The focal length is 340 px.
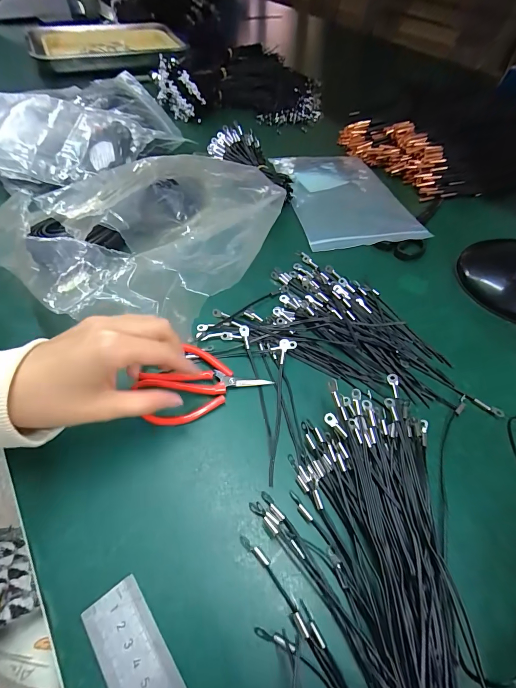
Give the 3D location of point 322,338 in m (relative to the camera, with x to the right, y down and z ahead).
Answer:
(0.061, -0.005, 0.319)

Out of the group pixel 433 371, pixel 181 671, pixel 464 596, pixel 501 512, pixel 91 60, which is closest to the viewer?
pixel 181 671

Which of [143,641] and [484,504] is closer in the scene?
[143,641]

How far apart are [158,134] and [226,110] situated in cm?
23.7

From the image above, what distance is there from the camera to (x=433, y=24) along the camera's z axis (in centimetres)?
136.4

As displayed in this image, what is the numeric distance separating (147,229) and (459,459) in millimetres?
327

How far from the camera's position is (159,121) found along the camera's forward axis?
0.547 m

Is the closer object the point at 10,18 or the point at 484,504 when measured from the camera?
the point at 484,504

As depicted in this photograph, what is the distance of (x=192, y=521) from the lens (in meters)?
0.231

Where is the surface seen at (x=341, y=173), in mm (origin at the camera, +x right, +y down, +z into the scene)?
(127, -260, 513)

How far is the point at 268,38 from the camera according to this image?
133.4 centimetres

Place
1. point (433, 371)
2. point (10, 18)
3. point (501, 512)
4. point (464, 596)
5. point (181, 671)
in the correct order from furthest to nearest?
point (10, 18), point (433, 371), point (501, 512), point (464, 596), point (181, 671)

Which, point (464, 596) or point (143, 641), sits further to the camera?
point (464, 596)

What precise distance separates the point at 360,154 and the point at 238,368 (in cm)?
45.0

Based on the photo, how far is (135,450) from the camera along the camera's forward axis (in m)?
0.259

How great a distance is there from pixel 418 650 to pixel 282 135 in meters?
0.709

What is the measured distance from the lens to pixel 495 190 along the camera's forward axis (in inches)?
19.67

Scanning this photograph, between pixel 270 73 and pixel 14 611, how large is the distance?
2.815 feet

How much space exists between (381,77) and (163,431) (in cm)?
134.0

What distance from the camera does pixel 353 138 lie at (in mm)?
561

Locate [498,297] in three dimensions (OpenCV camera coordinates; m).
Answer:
(0.266, -0.051, 0.372)

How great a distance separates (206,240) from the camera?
342 mm

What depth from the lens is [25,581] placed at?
0.285 metres
